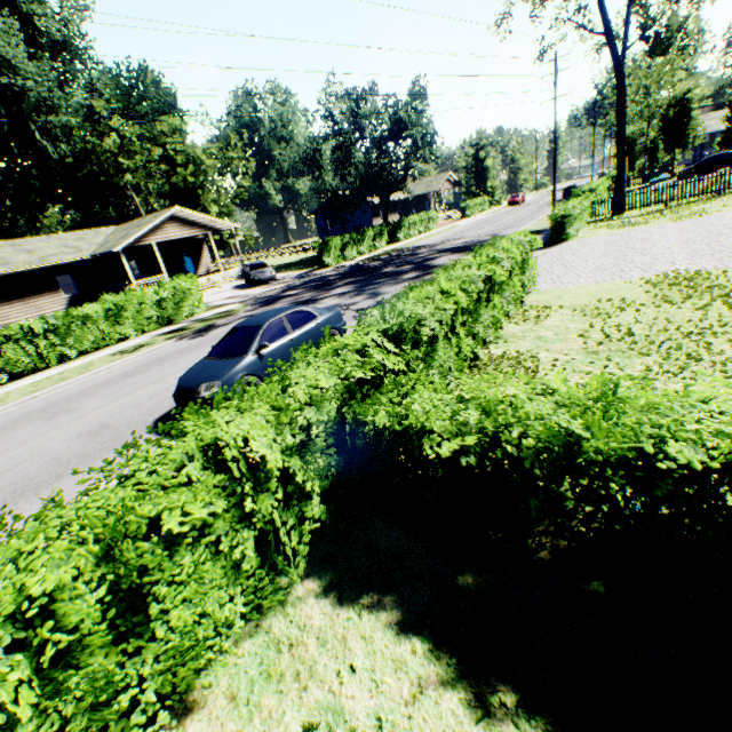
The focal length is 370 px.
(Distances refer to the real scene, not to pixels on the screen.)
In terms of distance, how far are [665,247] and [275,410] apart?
15796 mm

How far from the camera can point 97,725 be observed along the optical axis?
246 cm

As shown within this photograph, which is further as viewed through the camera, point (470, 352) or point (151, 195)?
point (151, 195)

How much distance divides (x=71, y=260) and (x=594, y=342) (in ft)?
110

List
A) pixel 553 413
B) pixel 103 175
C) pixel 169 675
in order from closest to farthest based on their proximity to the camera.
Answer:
1. pixel 169 675
2. pixel 553 413
3. pixel 103 175

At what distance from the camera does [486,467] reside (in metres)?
3.75

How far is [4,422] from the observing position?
35.0ft

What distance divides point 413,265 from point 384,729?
71.9 feet

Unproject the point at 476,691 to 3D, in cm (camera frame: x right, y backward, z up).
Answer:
(86, -286, -254)

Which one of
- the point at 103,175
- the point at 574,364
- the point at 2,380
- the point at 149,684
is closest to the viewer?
the point at 149,684

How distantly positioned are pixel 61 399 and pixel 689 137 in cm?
5597

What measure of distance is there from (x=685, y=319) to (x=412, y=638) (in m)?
7.91

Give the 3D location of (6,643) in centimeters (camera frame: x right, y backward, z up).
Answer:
(-198, -201, -152)

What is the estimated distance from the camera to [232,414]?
12.6ft

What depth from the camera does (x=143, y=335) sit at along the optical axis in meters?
18.0

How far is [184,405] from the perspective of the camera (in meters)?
7.90

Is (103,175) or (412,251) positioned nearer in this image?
(412,251)

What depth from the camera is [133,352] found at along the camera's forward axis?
15.1 meters

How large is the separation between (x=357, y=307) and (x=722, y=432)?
13530 millimetres

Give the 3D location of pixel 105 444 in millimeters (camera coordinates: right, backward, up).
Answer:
(-5765, -8109, -1736)

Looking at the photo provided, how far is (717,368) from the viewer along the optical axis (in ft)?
19.9

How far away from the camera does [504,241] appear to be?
9.99 meters

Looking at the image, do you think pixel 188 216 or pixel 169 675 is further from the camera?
pixel 188 216
